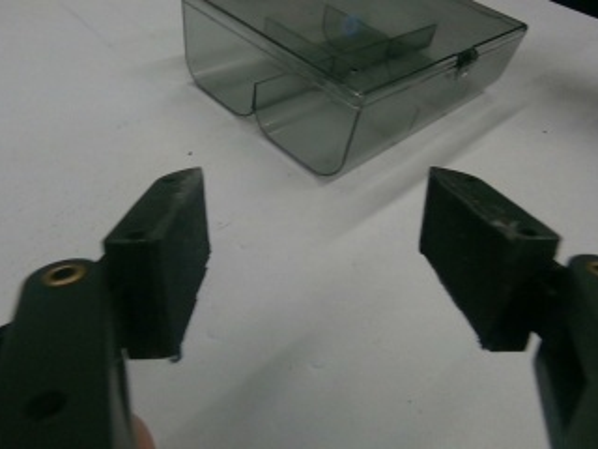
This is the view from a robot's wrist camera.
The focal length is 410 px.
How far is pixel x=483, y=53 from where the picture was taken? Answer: 24.0 cm
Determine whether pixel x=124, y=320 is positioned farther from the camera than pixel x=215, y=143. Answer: no
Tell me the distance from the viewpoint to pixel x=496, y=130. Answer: 26.6 cm
